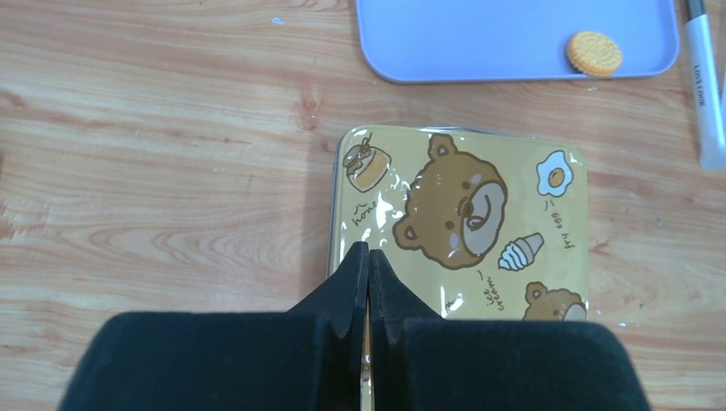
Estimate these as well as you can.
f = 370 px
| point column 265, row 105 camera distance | 29.4 centimeters |
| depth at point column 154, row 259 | 27.0 centimeters |
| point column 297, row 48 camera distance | 30.2 centimeters |
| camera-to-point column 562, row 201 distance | 26.2 centimeters |
